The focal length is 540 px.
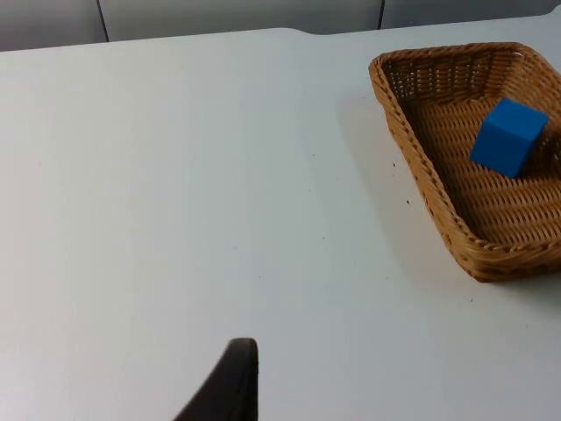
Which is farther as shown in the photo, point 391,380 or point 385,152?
point 385,152

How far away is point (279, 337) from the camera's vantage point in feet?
1.449

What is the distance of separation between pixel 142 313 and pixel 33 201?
182 mm

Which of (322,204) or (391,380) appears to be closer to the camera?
(391,380)

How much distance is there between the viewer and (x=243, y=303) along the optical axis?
1.518 ft

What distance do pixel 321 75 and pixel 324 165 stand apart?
16.8 cm

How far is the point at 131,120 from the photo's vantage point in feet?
2.051

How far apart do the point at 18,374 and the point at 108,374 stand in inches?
2.68

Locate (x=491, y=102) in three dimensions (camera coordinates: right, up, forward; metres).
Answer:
(0.244, 0.138, 0.637)

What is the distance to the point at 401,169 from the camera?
1.889ft

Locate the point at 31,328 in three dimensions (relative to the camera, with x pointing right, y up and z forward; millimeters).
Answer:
(-206, -89, 444)

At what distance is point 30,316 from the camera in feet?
1.481

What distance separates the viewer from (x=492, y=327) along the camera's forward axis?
0.451 metres

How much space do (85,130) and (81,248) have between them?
0.175m

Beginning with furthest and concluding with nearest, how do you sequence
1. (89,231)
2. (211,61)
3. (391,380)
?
(211,61), (89,231), (391,380)

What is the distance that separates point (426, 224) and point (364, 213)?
61 millimetres

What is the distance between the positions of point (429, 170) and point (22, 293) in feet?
1.217

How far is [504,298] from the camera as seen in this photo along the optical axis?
470 mm

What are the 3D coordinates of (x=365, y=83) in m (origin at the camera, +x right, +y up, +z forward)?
(0.103, 0.172, 0.679)

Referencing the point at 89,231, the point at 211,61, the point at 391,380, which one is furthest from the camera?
the point at 211,61

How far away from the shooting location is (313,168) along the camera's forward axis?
57.6 cm

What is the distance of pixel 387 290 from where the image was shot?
473mm

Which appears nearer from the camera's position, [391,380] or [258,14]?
[391,380]
